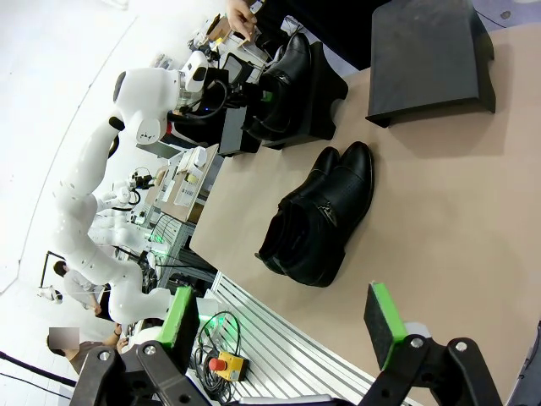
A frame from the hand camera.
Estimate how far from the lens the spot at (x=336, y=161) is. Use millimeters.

In this image, the depth of the spot at (x=336, y=161) is roughly 589 millimetres.

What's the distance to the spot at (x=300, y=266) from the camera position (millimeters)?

Relative to the camera, the spot at (x=300, y=266) sits at a depth of 470 millimetres.

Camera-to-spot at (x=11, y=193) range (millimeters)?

The image puts the spot at (x=11, y=193) at a depth of 3777 millimetres.

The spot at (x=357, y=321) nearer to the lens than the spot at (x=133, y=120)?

Yes.

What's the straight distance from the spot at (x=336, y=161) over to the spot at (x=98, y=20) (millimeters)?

In the real scene, the spot at (x=336, y=161) and the spot at (x=98, y=20) are separated by 6382 millimetres, point to point.

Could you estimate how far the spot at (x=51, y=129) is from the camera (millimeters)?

The range from the camera to the spot at (x=51, y=129) is 4196 millimetres.

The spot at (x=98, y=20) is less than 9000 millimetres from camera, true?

Yes.

